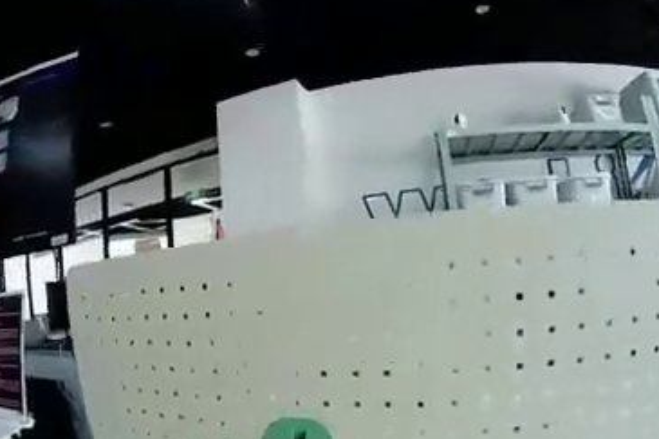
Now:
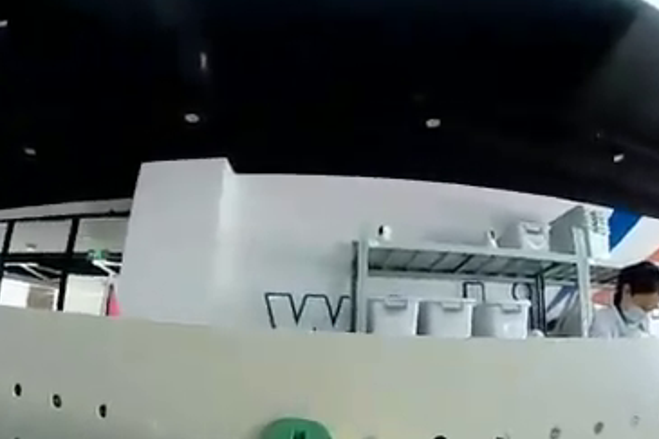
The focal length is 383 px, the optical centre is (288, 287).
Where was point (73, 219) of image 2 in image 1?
[164, 170]
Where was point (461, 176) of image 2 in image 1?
[525, 54]
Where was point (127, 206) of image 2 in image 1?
[214, 144]
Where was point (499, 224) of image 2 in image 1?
[569, 99]
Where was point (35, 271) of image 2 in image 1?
[138, 227]
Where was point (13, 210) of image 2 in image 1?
[104, 178]
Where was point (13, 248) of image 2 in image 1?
[112, 212]
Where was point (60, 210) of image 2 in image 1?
[149, 165]
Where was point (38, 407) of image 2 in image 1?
[220, 288]
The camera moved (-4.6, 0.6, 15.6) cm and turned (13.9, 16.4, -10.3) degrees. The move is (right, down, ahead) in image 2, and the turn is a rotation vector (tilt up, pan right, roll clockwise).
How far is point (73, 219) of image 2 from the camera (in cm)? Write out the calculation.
Match in image 1: (164, 170)
Lens distortion: too large to triangulate
Depth ≈ 357.3 cm
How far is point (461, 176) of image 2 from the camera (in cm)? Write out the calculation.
Match in image 1: (525, 54)
Lens distortion: too large to triangulate
Depth ≈ 278.1 cm
